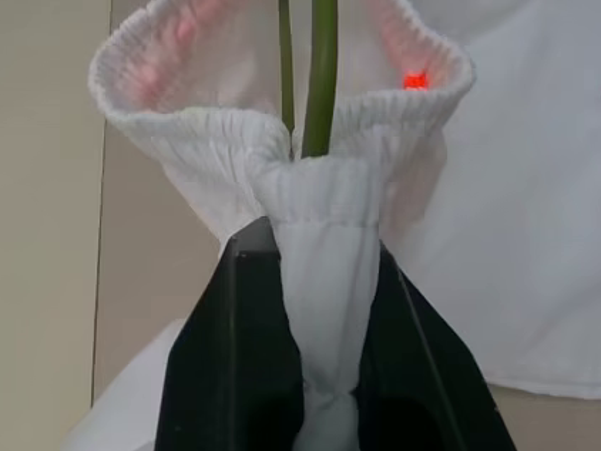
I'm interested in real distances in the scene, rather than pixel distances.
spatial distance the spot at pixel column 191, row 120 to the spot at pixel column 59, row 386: 0.239 metres
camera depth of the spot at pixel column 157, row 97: 0.120 metres
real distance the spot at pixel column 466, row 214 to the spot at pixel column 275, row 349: 0.212 metres
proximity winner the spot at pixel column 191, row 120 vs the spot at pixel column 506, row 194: The spot at pixel column 191, row 120
